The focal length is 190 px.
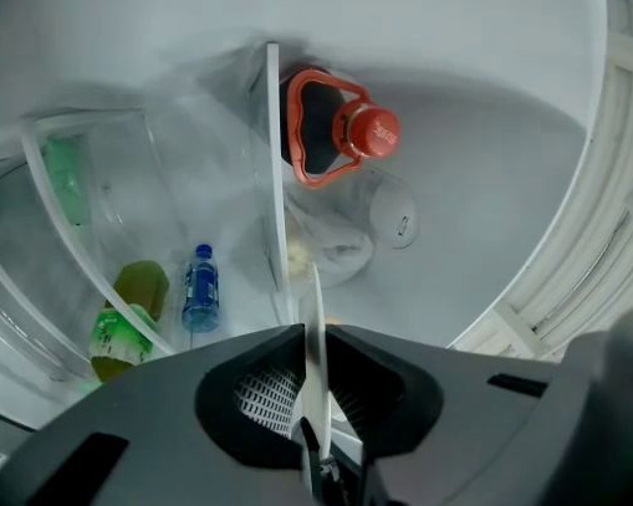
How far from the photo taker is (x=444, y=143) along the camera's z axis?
7.23 inches

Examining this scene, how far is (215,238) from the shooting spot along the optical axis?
447 mm

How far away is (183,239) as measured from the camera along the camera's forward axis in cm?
41.2

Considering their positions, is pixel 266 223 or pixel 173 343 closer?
pixel 173 343

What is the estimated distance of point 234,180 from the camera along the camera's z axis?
380 millimetres

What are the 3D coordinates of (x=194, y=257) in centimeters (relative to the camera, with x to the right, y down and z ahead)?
(-28.5, 1.6, 40.1)

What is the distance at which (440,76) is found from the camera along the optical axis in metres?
0.107

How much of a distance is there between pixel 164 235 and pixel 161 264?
0.258 ft

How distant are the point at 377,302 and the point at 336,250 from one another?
0.152 metres

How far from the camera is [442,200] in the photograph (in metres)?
0.216

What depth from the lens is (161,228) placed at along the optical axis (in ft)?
1.212

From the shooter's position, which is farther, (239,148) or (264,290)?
(264,290)

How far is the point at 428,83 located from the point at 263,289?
0.466 m

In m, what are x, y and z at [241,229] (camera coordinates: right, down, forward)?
(-0.192, -0.059, 0.463)

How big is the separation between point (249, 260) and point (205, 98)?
38.5cm

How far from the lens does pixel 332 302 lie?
40.8cm

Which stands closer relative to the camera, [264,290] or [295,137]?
[295,137]

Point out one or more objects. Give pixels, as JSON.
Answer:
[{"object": "plate", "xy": [312, 332]}, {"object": "blue water bottle", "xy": [200, 287]}]
